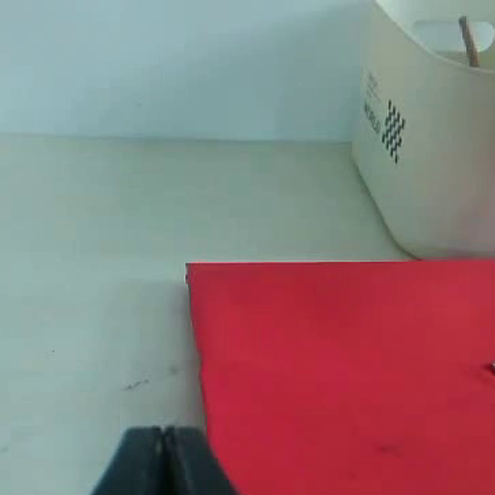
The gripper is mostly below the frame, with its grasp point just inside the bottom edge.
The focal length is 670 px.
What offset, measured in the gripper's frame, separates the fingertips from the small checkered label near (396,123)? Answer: Travel 16.8 cm to the right, 1.8 cm up and 40.0 cm forward.
